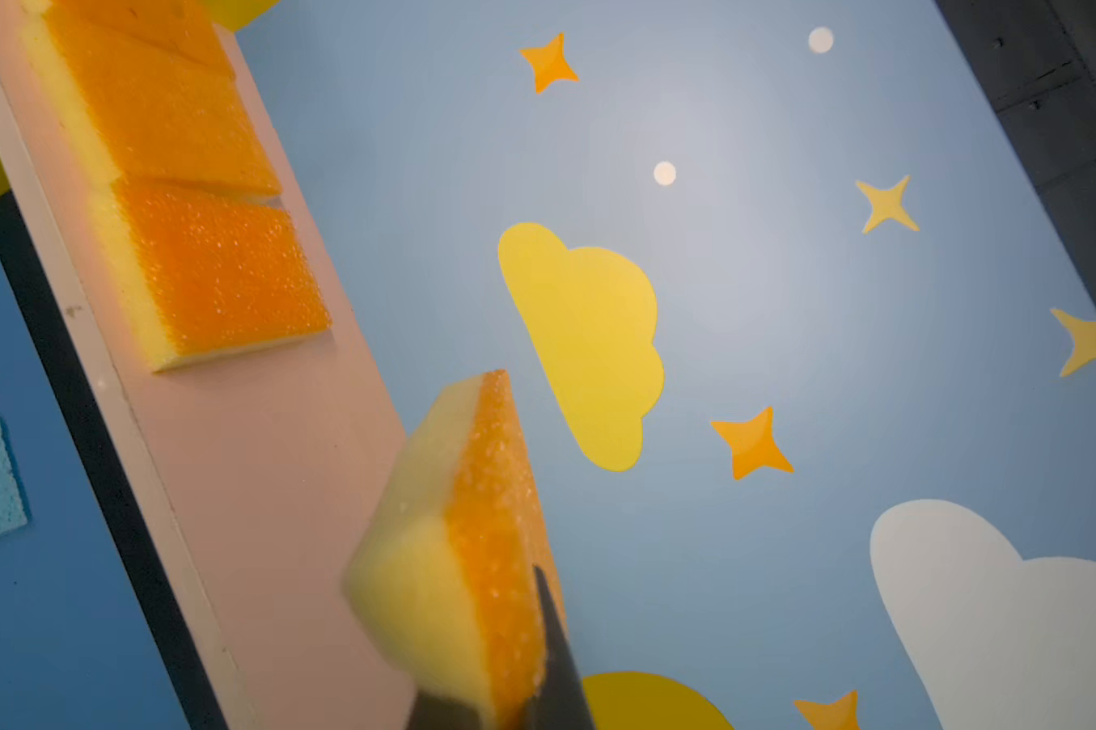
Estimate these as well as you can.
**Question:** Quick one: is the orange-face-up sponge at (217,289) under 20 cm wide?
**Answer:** yep

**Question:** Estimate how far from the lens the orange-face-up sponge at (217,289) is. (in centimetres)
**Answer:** roughly 23.2 cm

